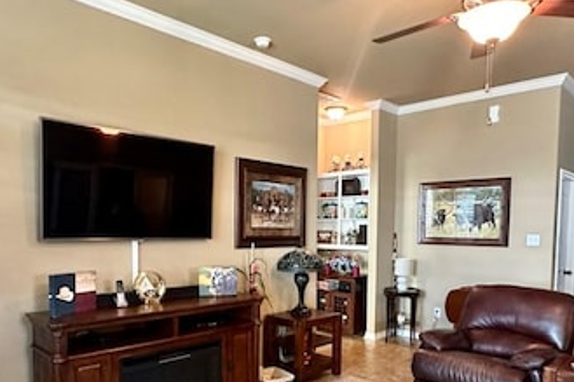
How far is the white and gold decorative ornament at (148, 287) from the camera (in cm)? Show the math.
Edges: (150, 271), (150, 304)
Real size: about 24.0 cm
Size in pixels = 304 - 271 = 33 px
Focal length: about 460 px
Distance = focal length * real size / size in pixels = 460 * 24.0 / 33 = 334.5 cm
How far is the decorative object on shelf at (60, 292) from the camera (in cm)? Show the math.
Edges: (61, 273), (62, 316)
Real size: about 25.9 cm
Size in pixels = sqrt((62 - 61)^2 + (316 - 273)^2) = 43 px
Distance = focal length * real size / size in pixels = 460 * 25.9 / 43 = 277.1 cm
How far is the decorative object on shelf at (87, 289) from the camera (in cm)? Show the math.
Edges: (86, 270), (86, 311)
Real size: about 25.8 cm
Size in pixels = 311 - 270 = 41 px
Distance = focal length * real size / size in pixels = 460 * 25.8 / 41 = 289.5 cm
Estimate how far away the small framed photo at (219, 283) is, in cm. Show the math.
Edges: (198, 281), (240, 281)
Real size: about 33.9 cm
Size in pixels = 240 - 198 = 42 px
Distance = focal length * real size / size in pixels = 460 * 33.9 / 42 = 371.3 cm
